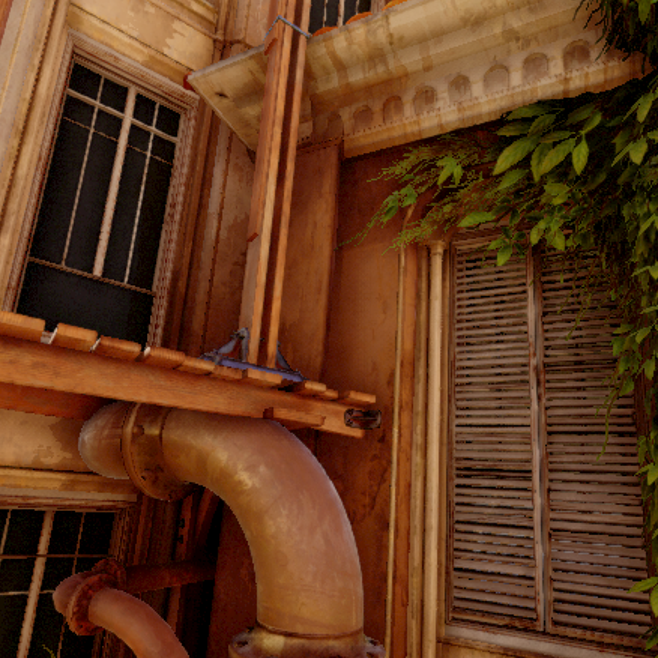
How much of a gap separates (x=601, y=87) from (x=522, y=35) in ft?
2.04

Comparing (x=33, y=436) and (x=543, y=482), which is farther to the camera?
(x=33, y=436)

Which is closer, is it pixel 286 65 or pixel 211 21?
pixel 286 65

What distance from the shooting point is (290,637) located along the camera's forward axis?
195 centimetres

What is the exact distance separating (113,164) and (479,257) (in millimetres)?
3359

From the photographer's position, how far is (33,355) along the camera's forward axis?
2.08 m

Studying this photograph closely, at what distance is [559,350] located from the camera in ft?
10.1

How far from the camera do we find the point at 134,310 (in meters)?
4.34

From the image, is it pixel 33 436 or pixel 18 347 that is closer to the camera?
pixel 18 347

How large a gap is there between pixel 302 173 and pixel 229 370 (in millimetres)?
1985

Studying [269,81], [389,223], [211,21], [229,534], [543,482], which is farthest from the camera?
[211,21]

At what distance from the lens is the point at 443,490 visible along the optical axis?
3041 mm

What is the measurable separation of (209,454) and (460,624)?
1.84 meters

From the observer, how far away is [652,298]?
8.63 feet

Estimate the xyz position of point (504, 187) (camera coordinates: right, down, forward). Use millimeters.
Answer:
(1150, -905, 3271)

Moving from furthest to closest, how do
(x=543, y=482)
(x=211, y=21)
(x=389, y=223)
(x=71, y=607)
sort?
(x=211, y=21) → (x=389, y=223) → (x=543, y=482) → (x=71, y=607)

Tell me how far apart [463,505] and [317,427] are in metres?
1.11

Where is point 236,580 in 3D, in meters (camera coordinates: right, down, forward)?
(-0.60, 1.63, 2.94)

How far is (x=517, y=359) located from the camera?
3170mm

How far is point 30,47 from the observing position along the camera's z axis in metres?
4.04

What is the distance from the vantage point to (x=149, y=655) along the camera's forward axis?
1809 mm

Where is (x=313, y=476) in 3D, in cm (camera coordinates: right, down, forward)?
(-8, 75, 234)

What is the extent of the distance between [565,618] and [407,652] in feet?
3.05
